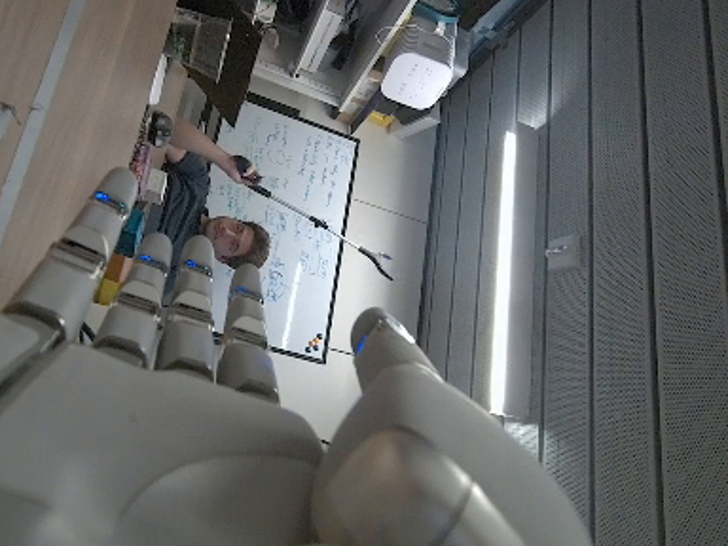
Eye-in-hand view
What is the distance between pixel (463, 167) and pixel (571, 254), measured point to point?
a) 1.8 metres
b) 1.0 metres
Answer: b
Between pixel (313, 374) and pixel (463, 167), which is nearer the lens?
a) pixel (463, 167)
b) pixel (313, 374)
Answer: b
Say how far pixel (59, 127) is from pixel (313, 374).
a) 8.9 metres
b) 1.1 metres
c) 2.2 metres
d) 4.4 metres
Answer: c
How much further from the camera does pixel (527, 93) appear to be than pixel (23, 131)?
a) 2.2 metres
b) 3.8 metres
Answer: a
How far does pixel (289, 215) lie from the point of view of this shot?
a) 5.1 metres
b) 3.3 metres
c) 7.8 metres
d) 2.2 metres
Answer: d
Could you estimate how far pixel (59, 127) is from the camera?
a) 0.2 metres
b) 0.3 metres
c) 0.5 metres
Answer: a
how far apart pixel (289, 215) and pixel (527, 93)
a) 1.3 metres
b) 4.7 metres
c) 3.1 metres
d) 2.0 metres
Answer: a
